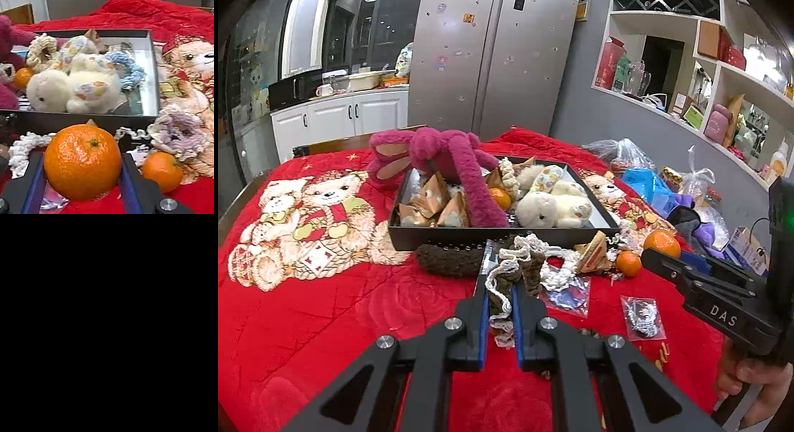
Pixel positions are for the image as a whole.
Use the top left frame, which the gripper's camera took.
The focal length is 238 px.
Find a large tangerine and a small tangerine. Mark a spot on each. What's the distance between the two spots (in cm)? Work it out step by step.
Large tangerine: pixel (82, 161), depth ≈ 10.2 cm
Small tangerine: pixel (161, 170), depth ≈ 18.7 cm
Gap in the image plane ≈ 7.7 cm
Depth gap = 18.7 − 10.2 = 8.5 cm
Straight-line distance = √(gap in the image plane² + depth gap²) = √(7.7² + 8.5²) = 11.5 cm
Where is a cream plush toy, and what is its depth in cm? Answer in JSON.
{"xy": [73, 86], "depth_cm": 24.2}
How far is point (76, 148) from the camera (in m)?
0.106
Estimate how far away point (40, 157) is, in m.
0.114
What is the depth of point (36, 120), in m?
0.254
